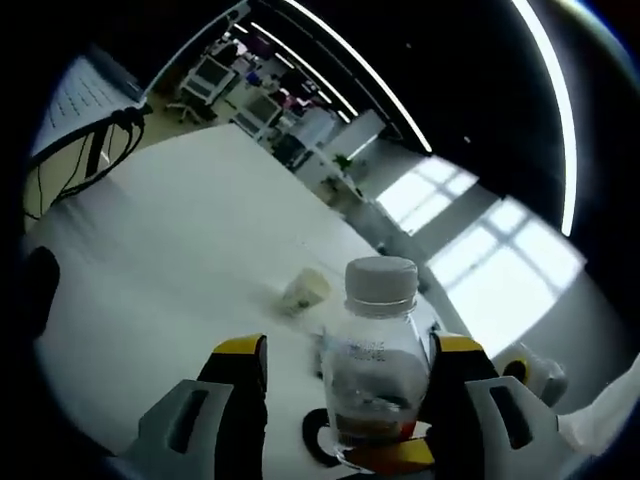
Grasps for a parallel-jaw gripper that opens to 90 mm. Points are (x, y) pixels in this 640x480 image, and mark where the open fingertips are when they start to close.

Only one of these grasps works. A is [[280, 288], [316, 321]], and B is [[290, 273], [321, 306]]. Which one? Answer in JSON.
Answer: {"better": "B", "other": "slips"}

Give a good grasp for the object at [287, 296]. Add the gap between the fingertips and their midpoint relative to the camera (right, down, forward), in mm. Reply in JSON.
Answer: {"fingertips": [[291, 272], [320, 309]], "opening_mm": 89, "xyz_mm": [-65, 84, 388]}

